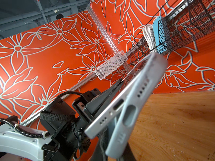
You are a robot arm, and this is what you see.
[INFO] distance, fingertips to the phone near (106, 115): 4.9 cm
